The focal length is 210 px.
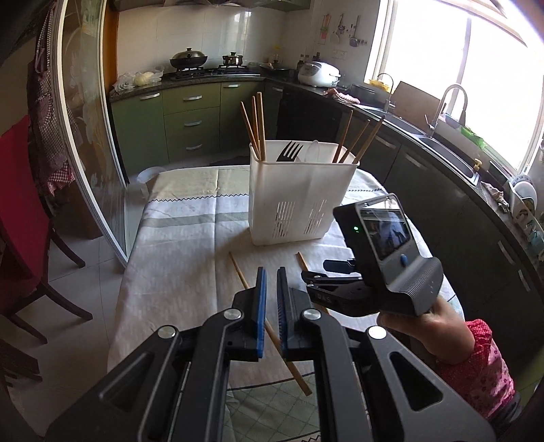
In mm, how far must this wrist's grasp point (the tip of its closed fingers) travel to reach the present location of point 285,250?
219

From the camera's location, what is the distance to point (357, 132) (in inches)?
39.40

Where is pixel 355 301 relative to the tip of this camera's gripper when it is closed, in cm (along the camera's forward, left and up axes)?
(4.1, -7.8, -3.7)

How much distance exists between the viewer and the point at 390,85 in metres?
1.160

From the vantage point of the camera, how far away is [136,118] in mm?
1201

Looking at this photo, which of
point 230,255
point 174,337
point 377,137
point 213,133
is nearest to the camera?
point 174,337

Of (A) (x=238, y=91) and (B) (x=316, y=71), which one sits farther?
(A) (x=238, y=91)

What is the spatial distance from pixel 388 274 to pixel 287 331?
130 millimetres

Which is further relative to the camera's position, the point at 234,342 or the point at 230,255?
the point at 230,255

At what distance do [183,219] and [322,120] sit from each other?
1148mm

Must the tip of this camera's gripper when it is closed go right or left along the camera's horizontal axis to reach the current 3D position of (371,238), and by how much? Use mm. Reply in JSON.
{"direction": "right", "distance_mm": 87}

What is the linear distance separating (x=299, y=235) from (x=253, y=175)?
0.460 feet

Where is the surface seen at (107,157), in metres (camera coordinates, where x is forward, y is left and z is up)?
(1.018, 1.069, 0.427)

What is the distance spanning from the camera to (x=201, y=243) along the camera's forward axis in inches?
13.22

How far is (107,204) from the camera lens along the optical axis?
0.875 m

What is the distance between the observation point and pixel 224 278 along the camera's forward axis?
0.977 ft

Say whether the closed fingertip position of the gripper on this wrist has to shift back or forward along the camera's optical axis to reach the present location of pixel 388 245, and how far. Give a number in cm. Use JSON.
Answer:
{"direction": "forward", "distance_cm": 4.0}

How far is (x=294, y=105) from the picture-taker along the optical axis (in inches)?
52.82

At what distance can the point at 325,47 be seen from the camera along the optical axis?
140.2 centimetres

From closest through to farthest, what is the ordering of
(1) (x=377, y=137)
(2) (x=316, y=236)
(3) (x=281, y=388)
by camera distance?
1. (3) (x=281, y=388)
2. (2) (x=316, y=236)
3. (1) (x=377, y=137)

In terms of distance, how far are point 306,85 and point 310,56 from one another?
61.1 centimetres

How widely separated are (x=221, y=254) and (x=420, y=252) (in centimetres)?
41.5

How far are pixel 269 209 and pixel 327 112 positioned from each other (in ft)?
3.653

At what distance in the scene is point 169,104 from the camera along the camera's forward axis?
50.27 inches

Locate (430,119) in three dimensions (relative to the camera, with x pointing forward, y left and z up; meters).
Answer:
(0.893, -0.997, 0.640)

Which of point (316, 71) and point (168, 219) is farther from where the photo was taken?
point (316, 71)

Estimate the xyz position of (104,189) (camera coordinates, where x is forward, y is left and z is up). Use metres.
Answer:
(0.864, 0.901, 0.179)
